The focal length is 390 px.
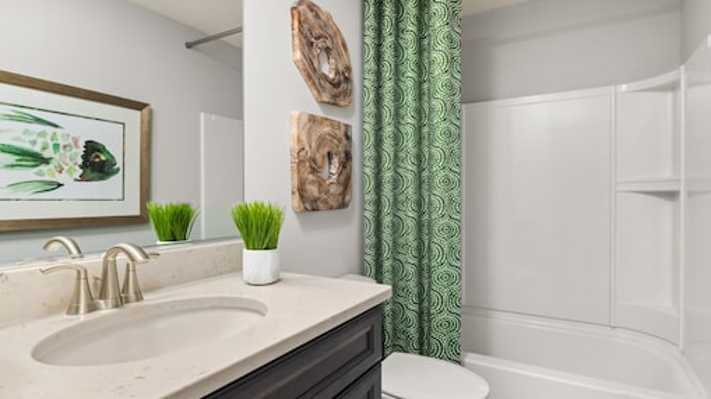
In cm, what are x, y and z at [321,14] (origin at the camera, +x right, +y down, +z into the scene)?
(-15, -84, 176)

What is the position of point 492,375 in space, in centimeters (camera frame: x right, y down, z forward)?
(63, 81, 178)

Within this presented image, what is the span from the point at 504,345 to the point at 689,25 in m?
2.00

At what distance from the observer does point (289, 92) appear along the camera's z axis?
161 cm

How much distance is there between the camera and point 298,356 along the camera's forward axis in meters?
0.78

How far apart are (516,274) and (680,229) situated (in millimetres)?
882

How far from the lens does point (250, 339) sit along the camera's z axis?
729mm

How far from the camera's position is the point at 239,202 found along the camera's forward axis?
1.39m

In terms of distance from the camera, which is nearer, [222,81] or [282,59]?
[222,81]

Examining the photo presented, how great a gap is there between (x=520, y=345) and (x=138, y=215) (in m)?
2.21

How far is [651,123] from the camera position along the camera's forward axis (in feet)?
6.77

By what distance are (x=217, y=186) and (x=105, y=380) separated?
2.65ft

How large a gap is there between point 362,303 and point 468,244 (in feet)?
5.80

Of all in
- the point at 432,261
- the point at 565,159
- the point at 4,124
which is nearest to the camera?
the point at 4,124

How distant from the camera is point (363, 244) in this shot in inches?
82.5

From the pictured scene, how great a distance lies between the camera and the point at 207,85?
1275 mm

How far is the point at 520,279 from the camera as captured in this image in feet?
7.93

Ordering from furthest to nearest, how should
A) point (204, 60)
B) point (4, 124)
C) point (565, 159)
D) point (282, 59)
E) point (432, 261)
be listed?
point (565, 159) > point (432, 261) > point (282, 59) > point (204, 60) > point (4, 124)

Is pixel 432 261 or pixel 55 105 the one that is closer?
pixel 55 105

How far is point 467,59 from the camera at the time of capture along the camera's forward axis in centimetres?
270

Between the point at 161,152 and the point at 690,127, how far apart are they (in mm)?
2167

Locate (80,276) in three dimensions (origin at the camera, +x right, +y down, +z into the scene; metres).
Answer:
(-0.62, 0.17, 0.91)

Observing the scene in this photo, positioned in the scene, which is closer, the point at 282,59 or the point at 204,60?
the point at 204,60
